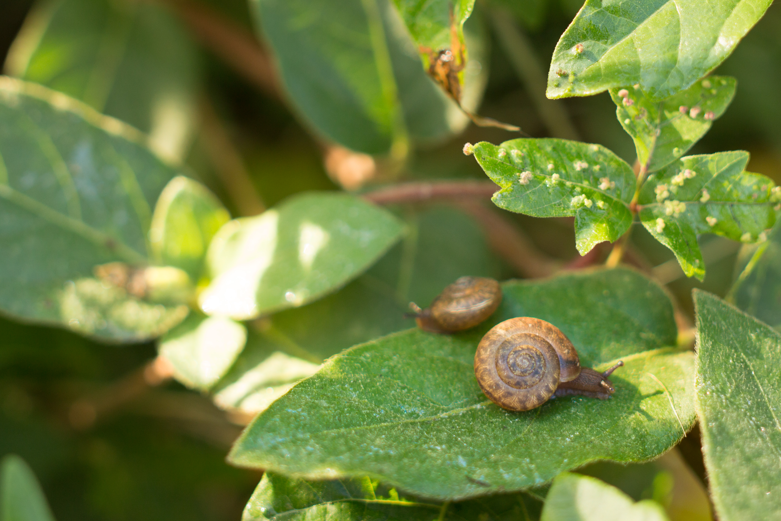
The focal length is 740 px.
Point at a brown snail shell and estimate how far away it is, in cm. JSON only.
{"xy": [534, 366], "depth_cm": 10.1}
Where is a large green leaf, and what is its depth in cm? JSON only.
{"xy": [454, 419], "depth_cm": 10.2}
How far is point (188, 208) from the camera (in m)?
0.14
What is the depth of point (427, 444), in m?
0.10
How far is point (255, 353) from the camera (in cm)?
13.3
